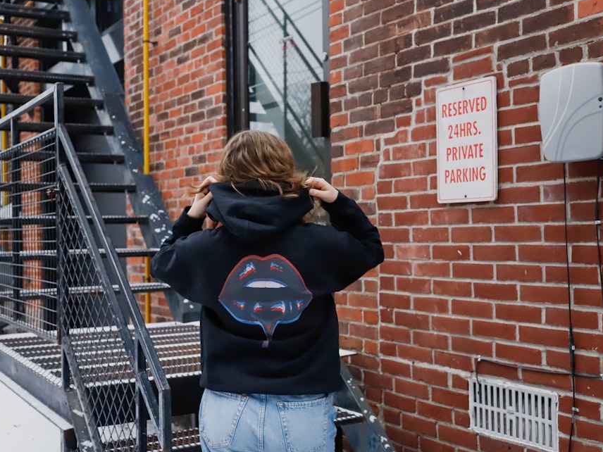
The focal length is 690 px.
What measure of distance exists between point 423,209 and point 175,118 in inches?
106

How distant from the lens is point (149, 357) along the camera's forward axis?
2.62 meters

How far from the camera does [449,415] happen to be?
321cm

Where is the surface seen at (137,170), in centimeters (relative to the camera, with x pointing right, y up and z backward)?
(-133, 45, -559)

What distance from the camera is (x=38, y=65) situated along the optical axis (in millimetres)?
8075

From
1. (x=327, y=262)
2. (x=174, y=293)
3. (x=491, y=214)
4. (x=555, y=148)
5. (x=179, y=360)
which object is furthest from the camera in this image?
(x=174, y=293)

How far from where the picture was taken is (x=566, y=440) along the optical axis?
2.70 metres

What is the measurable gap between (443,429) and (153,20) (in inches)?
157

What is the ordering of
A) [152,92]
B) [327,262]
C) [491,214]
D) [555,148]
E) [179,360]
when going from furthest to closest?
1. [152,92]
2. [179,360]
3. [491,214]
4. [555,148]
5. [327,262]

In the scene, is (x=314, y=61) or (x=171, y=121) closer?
(x=314, y=61)

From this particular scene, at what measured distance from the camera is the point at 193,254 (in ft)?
6.67

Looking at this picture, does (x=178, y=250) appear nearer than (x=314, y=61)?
Yes

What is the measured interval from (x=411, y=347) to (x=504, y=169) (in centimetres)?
102

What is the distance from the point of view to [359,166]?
3.68 metres

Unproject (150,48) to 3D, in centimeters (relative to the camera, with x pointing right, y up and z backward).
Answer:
(-124, 145, -564)

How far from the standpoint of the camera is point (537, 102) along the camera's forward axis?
2790 mm

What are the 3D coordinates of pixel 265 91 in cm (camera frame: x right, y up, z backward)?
(-25, 92, -469)

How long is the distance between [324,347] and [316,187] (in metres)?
0.50

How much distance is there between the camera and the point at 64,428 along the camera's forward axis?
122 inches

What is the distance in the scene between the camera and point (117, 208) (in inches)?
281

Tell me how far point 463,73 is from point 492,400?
4.76 ft

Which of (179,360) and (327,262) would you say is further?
(179,360)

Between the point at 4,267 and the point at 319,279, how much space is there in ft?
13.2
